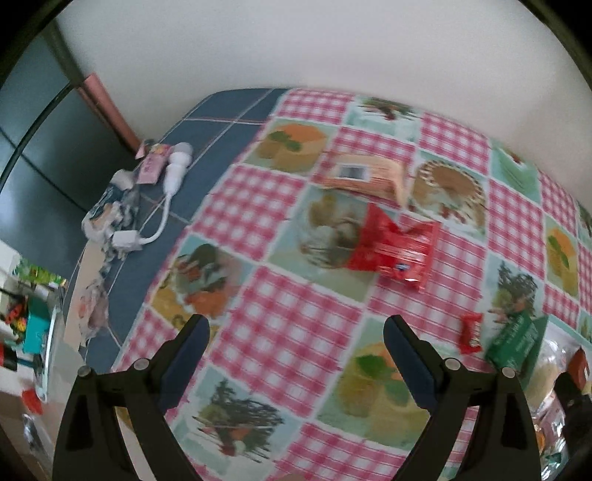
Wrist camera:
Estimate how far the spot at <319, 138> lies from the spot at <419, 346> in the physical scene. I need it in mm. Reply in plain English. The spot at <319, 138> lies at a distance from the spot at <419, 346> of about 319 millimeters.
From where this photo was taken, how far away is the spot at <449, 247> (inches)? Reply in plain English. The spot at <449, 247> lies at roughly 8.4 inches from the camera.
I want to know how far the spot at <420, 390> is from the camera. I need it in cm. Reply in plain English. The camera is separated from the spot at <420, 390> by 6.5 centimeters.
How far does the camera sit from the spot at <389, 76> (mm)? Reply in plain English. The spot at <389, 76> sits 284 millimeters from the camera.
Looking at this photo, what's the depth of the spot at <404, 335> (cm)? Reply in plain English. The distance from the camera to the spot at <404, 335> is 8.5 centimeters.
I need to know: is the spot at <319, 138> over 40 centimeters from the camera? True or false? False.
